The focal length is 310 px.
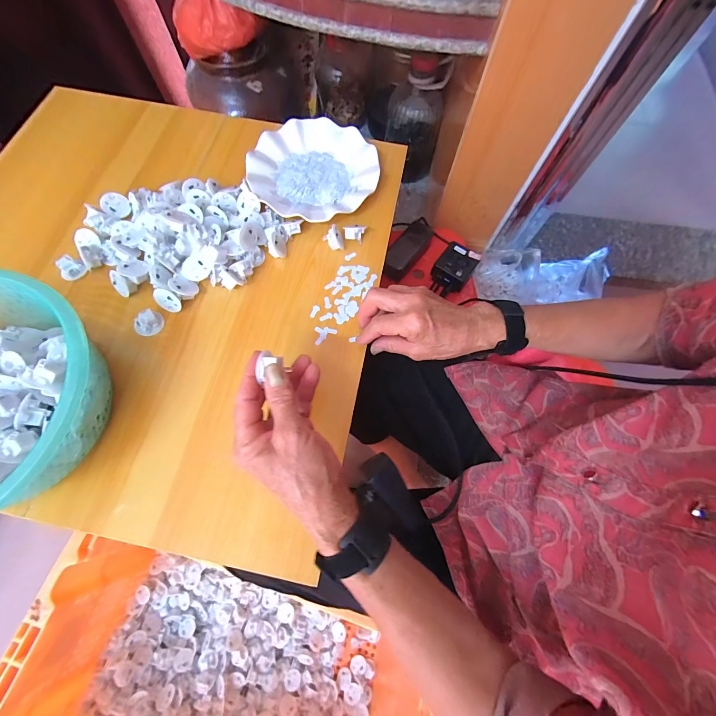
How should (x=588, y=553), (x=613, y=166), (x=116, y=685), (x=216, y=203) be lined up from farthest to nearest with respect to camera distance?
(x=613, y=166) → (x=116, y=685) → (x=216, y=203) → (x=588, y=553)

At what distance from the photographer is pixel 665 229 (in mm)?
1026

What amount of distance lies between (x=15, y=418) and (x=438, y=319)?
0.393 meters

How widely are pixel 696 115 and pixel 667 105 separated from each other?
11.4 centimetres

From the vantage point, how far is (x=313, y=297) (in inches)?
15.78

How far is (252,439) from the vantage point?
9.92 inches

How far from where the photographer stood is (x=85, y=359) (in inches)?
11.48

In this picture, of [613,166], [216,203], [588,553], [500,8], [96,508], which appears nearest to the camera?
[588,553]

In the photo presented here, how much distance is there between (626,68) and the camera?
0.526 meters

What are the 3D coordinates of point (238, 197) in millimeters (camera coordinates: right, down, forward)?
(-165, -221, 433)

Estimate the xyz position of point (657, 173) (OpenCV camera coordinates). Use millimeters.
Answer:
(1155, -712, 1212)

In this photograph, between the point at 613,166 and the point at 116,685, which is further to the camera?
the point at 613,166

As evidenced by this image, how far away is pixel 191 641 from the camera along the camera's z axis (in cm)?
62.5

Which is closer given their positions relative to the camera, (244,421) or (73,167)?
(244,421)

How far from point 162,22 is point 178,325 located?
1010 millimetres

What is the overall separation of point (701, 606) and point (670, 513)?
0.217ft

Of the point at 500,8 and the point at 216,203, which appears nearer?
the point at 216,203

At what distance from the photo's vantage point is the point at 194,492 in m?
0.333

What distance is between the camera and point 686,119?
1.158 meters

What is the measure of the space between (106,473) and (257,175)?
416 millimetres

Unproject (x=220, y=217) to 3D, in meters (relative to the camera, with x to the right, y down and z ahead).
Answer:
(-0.181, -0.186, 0.415)

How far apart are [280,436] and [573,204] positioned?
1559mm

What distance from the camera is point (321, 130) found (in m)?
0.480
